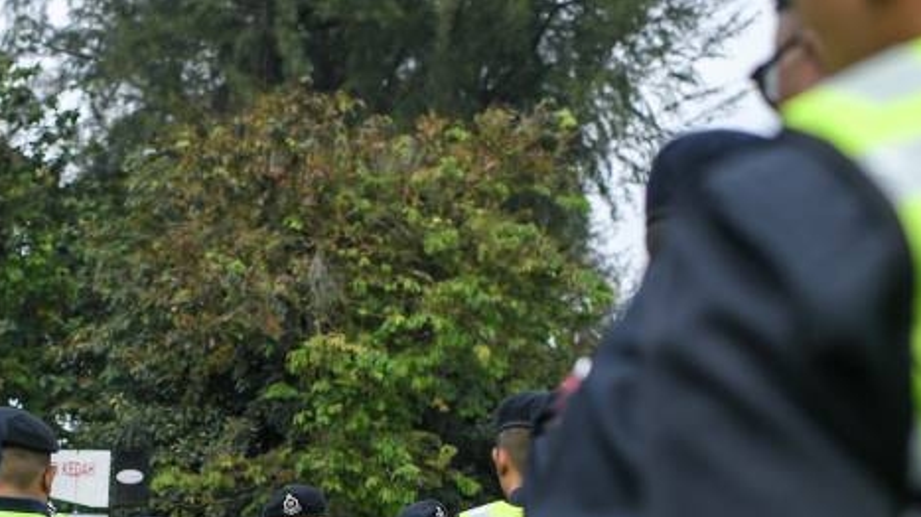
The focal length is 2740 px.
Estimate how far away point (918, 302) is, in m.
2.717
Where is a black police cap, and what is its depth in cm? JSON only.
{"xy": [689, 168], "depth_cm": 412.1}
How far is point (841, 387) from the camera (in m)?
2.708
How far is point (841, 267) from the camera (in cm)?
270.8
